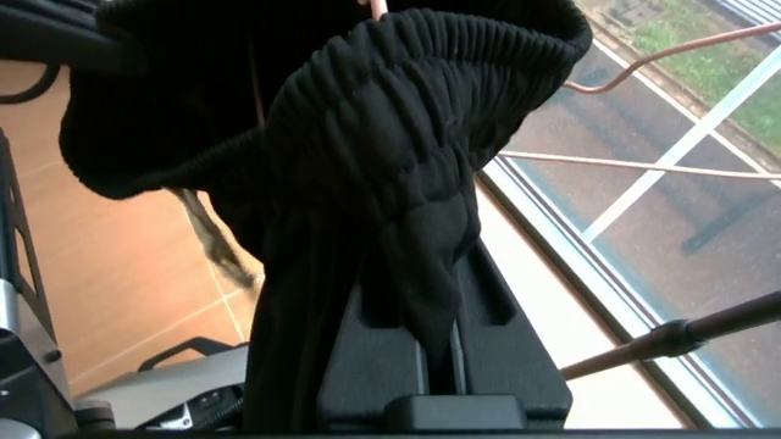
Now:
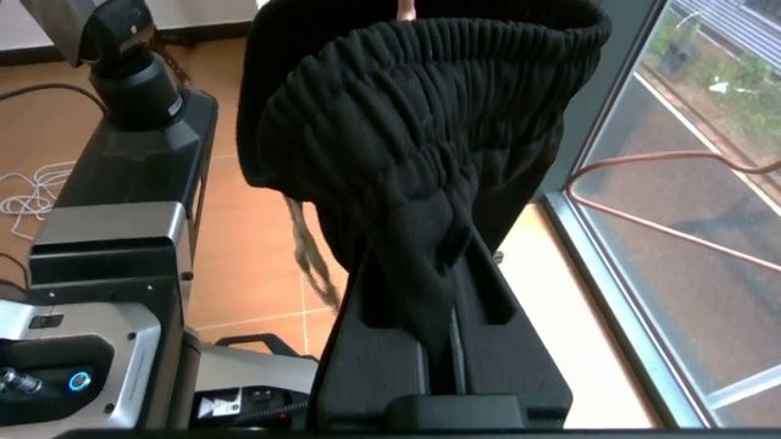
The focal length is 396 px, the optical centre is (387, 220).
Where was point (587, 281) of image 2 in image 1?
[479, 175]
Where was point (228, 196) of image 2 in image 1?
[86, 205]
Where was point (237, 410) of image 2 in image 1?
[189, 424]
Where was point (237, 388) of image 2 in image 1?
[181, 404]
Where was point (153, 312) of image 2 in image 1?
[20, 421]
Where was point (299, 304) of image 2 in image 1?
[216, 292]
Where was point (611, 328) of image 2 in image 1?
[509, 211]
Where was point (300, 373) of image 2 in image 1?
[241, 363]
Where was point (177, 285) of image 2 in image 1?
[42, 374]
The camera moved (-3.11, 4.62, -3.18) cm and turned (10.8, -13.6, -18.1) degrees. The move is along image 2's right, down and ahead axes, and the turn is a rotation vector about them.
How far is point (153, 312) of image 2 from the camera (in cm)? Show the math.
Same point in image 1: (20, 421)
Lens distortion: small
With the camera's turn undone = (20, 421) rotated by (-10.8, 13.6, 18.1) degrees = (97, 372)
Parallax in y = 372 - 312 = 60 px
Pixels from centre = 372 - 220 = 152 px
Depth = (focal length × move down - pixels from centre × move ahead) / parallax = (396 × 4.62 - 152 × (-3.18)) / 60 = (1829.52 - (-483.36)) / 60 = 2312.88 / 60 = 38.5 cm
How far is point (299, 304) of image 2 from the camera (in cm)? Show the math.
Same point in image 1: (216, 292)
Lens distortion: small
With the camera's turn undone = (216, 292) rotated by (-10.8, 13.6, 18.1) degrees = (289, 321)
Parallax in y = 321 - 304 = 17 px
Pixels from centre = 321 - 220 = 101 px
Depth = (focal length × move down - pixels from centre × move ahead) / parallax = (396 × 4.62 - 101 × (-3.18)) / 17 = (1829.52 - (-321.18)) / 17 = 2150.7 / 17 = 126.5 cm
